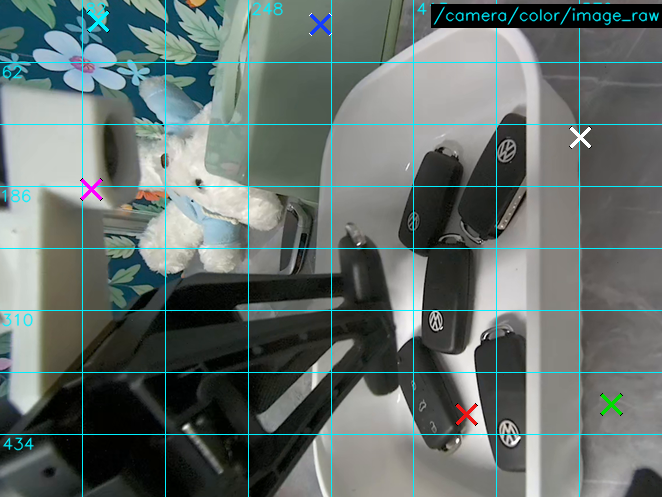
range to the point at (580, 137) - 0.18 m.
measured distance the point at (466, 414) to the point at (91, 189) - 0.21 m.
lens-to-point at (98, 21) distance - 0.54 m.
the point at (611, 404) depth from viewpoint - 0.15 m.
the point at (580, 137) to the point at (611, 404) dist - 0.12 m.
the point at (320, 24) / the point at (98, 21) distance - 0.36 m.
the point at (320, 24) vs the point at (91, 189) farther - The point at (320, 24).
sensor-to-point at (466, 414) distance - 0.22 m.
